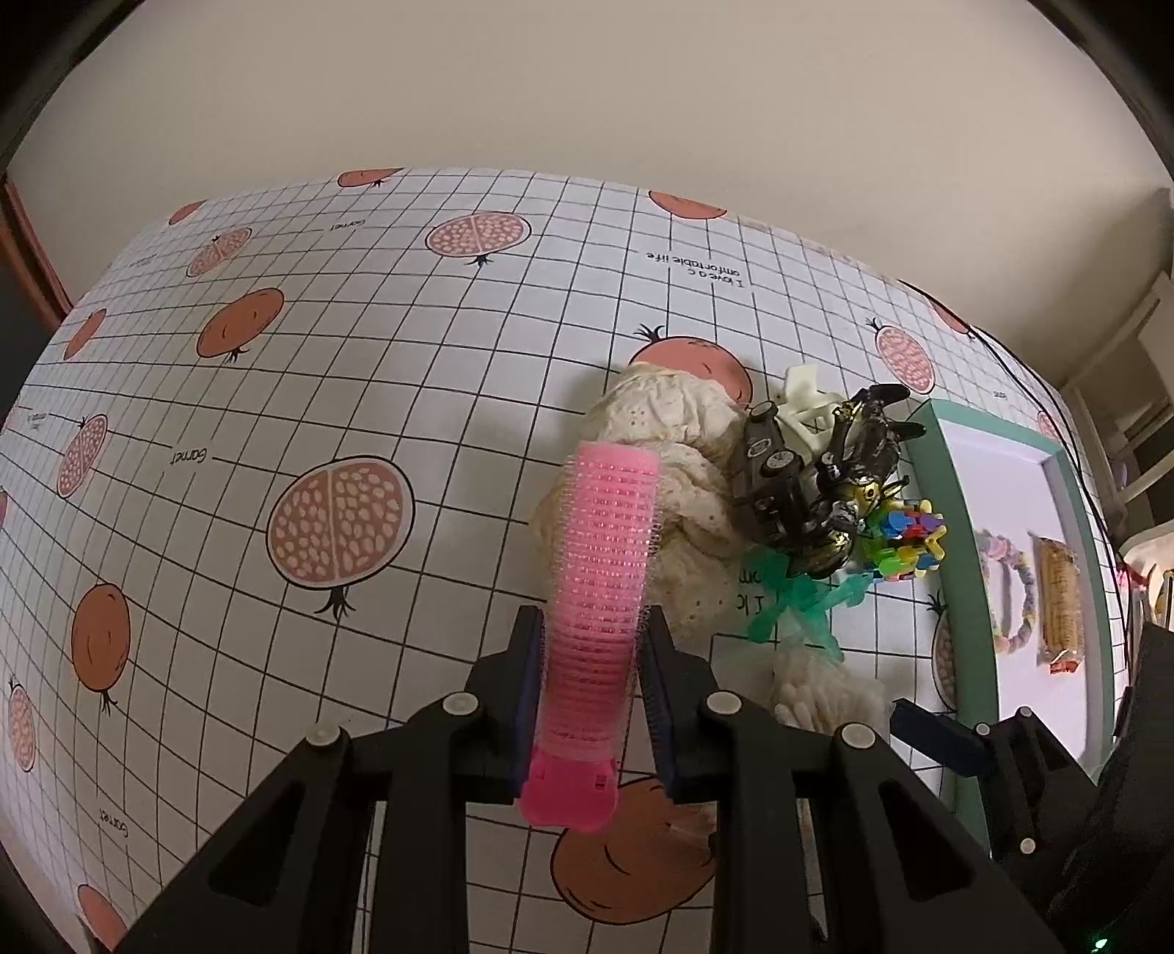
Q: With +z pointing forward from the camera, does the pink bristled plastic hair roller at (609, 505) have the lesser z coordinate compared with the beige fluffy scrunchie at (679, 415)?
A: yes
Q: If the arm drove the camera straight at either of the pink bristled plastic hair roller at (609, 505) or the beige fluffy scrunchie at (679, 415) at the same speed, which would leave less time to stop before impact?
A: the pink bristled plastic hair roller
